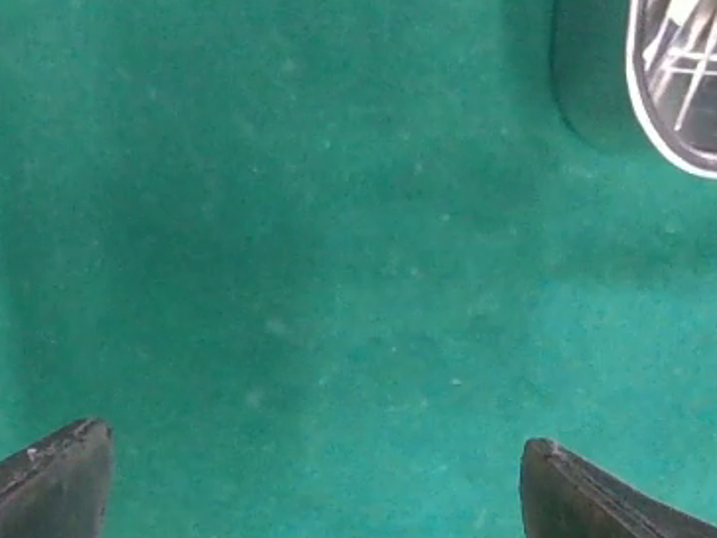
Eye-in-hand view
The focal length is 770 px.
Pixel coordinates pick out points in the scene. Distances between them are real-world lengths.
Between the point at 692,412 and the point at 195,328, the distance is 0.166 m.
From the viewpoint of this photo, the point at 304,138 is 0.206 m away.
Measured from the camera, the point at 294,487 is 0.215 m away.
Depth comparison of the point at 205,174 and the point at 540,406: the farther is the point at 540,406.
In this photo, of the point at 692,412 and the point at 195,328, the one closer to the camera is the point at 195,328.
